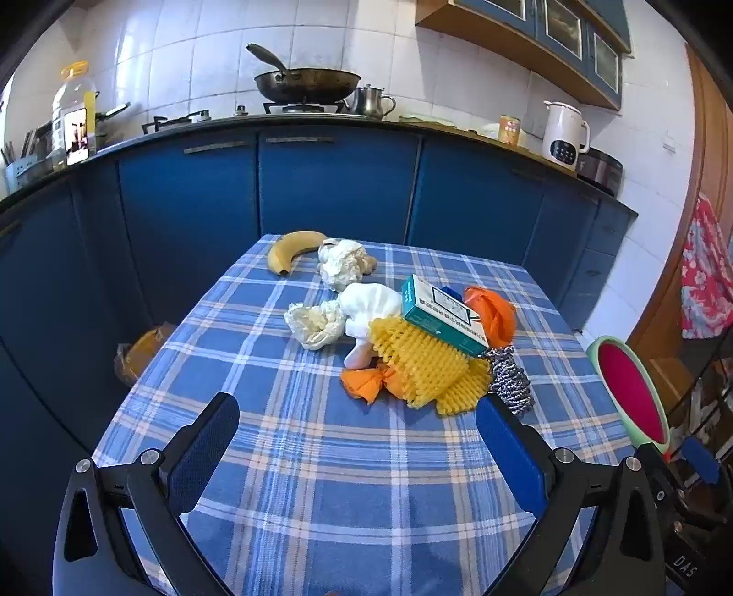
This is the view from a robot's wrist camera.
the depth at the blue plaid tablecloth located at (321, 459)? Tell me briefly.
Depth: 19.3 cm.
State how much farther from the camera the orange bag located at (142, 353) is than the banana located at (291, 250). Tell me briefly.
Close to 20.6 cm.
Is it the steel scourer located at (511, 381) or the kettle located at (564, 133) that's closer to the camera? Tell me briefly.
It looks like the steel scourer is nearer.
